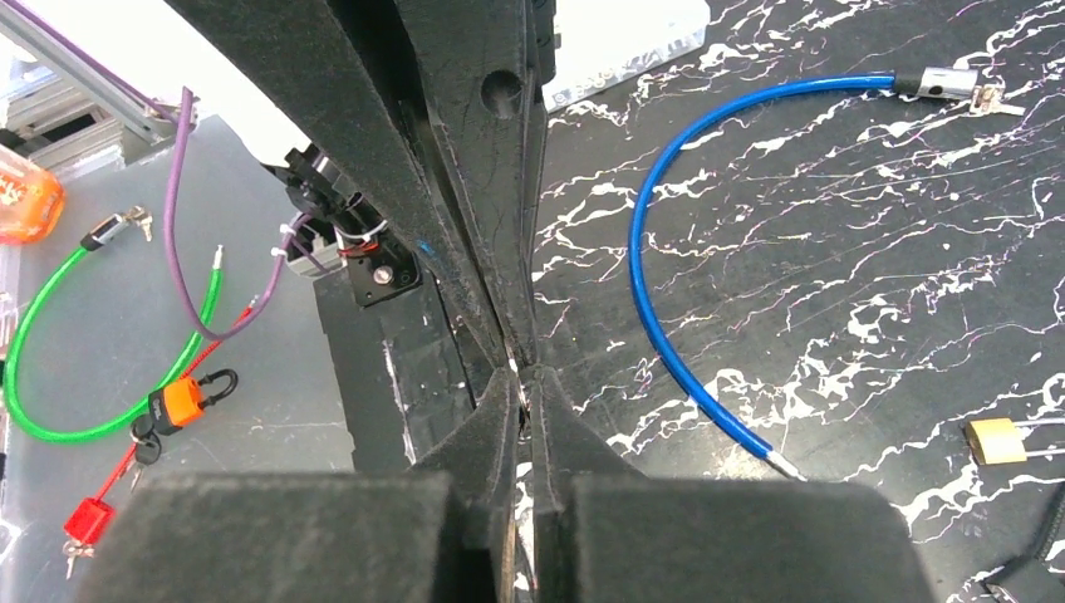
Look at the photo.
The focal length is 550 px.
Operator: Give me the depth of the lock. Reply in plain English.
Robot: That's 52.6 centimeters.
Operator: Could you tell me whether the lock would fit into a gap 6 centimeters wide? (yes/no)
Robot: yes
